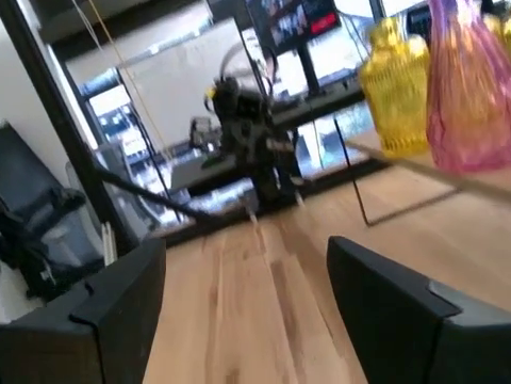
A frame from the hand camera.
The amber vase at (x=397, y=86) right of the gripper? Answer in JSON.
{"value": true}

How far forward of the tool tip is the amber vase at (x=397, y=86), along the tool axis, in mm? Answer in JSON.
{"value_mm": 249}

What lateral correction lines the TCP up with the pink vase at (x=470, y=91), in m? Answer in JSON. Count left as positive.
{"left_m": -0.166}

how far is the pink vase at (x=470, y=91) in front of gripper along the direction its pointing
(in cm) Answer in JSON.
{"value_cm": 15.3}

